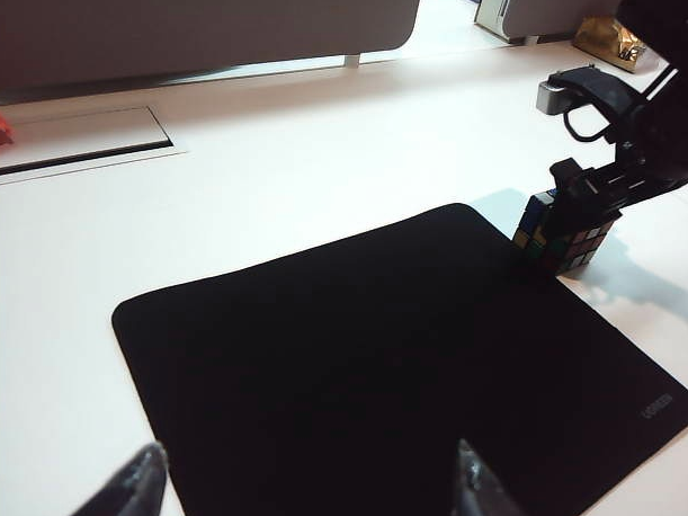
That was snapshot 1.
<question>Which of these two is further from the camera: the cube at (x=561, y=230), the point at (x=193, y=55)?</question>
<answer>the point at (x=193, y=55)</answer>
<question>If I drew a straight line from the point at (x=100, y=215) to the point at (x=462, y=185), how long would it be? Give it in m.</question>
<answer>0.375m</answer>
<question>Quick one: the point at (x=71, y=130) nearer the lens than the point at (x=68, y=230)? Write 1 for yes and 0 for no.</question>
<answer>0</answer>
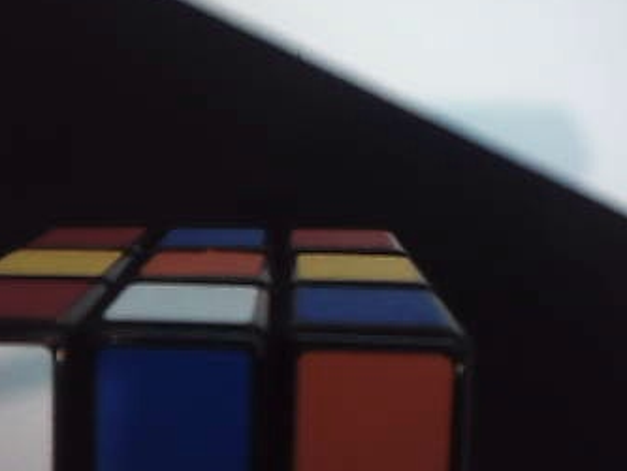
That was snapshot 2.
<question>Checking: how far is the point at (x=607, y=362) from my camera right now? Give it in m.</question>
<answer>0.263m</answer>
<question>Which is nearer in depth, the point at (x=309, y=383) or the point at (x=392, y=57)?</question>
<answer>the point at (x=309, y=383)</answer>
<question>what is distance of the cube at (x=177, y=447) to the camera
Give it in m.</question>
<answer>0.083m</answer>
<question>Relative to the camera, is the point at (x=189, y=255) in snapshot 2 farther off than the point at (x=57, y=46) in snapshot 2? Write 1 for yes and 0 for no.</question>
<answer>0</answer>
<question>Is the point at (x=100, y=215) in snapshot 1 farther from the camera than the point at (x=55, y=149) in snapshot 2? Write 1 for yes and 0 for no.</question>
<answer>1</answer>
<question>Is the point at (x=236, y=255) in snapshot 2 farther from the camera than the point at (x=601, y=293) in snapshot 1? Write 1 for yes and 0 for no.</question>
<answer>0</answer>
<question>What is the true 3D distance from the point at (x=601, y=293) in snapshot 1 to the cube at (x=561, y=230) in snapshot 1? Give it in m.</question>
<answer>0.076m</answer>
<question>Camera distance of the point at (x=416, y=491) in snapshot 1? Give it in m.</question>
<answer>0.314m</answer>
